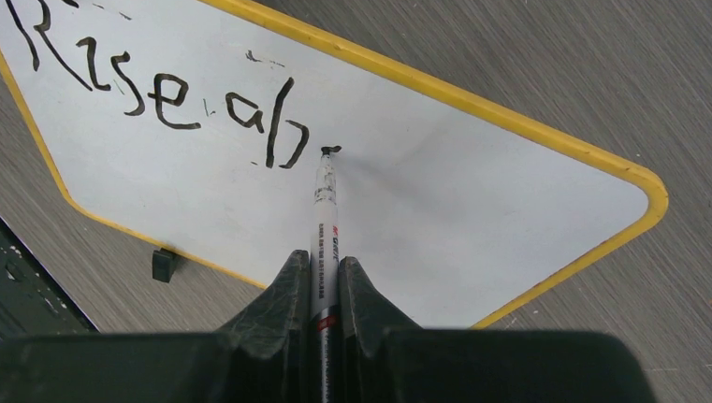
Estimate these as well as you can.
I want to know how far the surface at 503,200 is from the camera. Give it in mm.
174 millimeters
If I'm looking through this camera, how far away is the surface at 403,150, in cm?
16.8 centimeters
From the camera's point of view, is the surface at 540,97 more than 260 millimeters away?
yes
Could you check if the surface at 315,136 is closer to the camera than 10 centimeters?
no
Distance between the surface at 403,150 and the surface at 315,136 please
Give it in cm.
3.8 centimeters
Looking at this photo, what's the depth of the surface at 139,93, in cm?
18.2 centimeters
